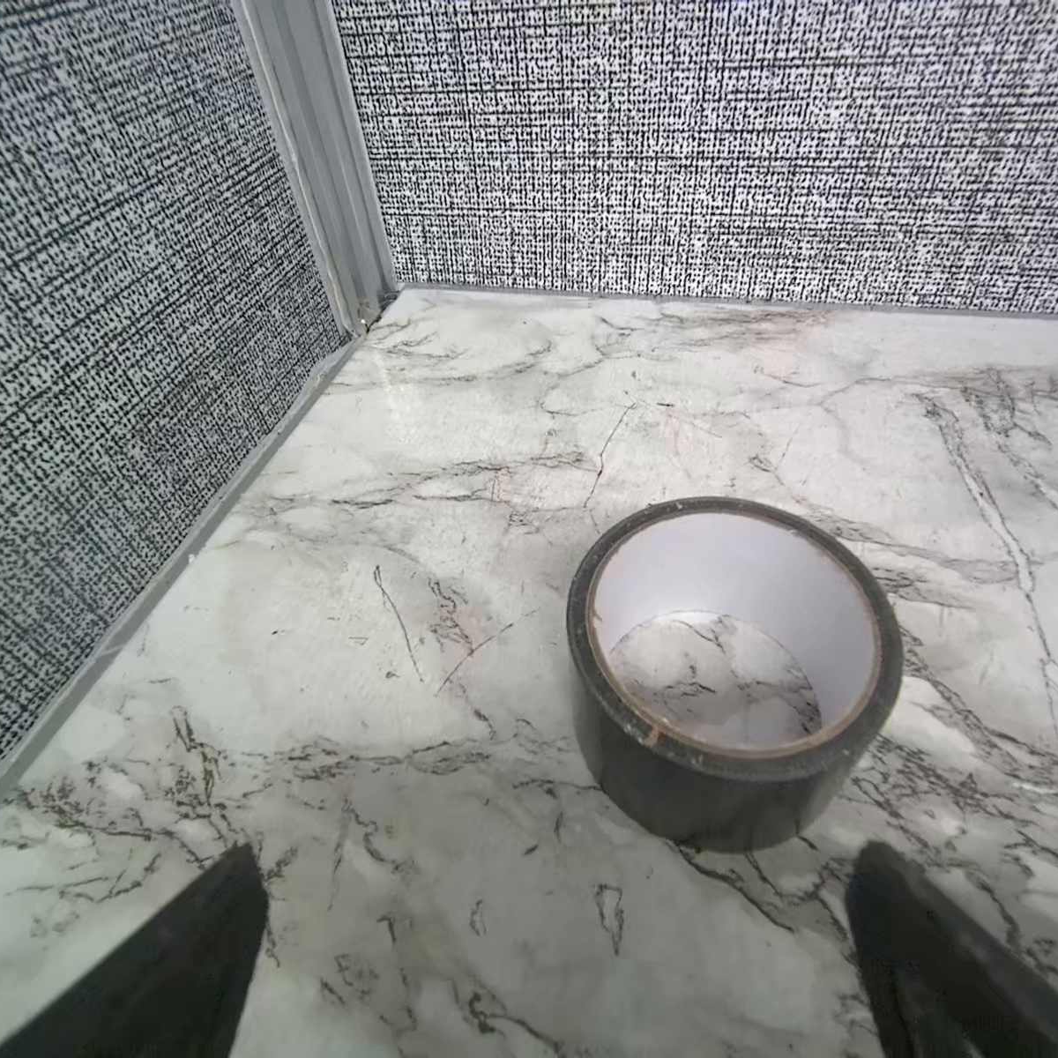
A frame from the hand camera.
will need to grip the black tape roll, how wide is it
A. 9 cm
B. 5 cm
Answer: A.
